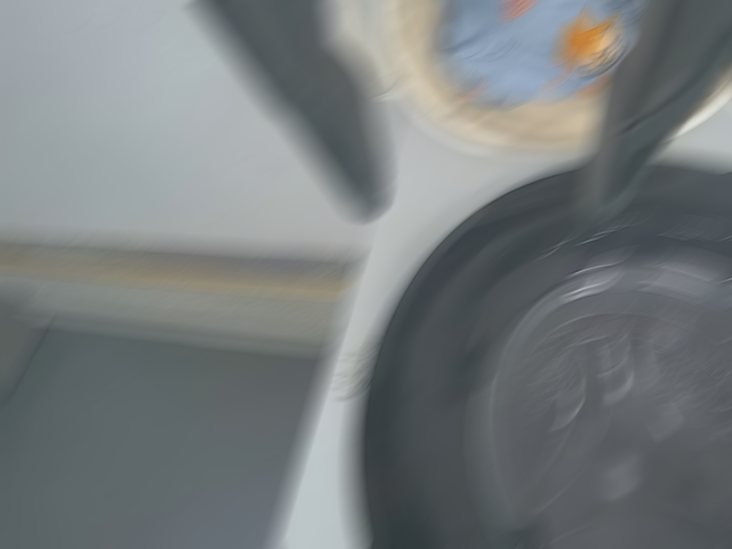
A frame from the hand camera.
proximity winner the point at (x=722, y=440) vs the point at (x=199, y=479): the point at (x=722, y=440)
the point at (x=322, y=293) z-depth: 1.4 m
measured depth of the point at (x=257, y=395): 1.9 m
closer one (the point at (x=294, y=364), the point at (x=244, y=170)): the point at (x=244, y=170)
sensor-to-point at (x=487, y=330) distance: 0.5 m
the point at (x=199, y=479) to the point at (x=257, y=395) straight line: 0.3 m
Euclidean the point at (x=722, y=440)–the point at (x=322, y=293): 1.1 m
